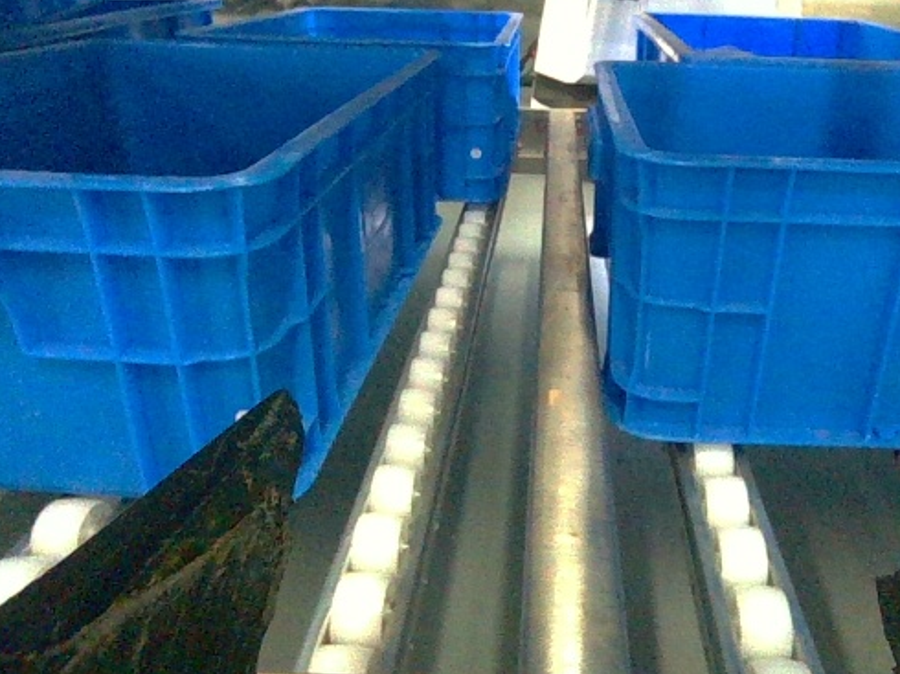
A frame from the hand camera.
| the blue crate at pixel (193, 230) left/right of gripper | left |
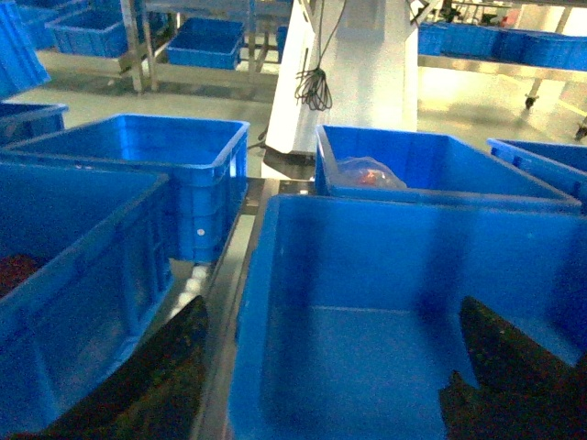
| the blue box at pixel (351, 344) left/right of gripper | right |
